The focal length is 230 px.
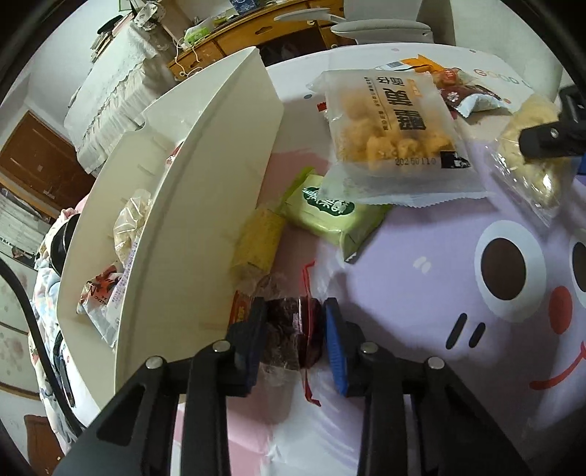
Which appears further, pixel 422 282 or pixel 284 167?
pixel 284 167

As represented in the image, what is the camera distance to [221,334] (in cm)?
14.0

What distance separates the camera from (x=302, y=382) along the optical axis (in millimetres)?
120

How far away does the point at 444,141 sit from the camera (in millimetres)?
94

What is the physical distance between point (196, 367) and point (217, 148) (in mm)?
123

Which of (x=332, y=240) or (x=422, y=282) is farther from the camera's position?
(x=332, y=240)

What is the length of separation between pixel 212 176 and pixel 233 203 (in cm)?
2.7

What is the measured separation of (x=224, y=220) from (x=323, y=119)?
143 millimetres

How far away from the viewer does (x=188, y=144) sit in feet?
0.34

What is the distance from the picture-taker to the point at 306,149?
0.19 m

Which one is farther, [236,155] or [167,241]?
[236,155]

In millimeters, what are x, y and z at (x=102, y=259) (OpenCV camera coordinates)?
(-263, 14, 230)

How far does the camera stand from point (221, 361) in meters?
0.07

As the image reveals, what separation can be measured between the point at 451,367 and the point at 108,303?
238 millimetres

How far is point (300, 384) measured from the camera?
12.0 cm

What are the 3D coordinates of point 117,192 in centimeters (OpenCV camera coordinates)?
(-25.4, -8.2, 24.7)

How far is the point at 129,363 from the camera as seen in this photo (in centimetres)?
7.3
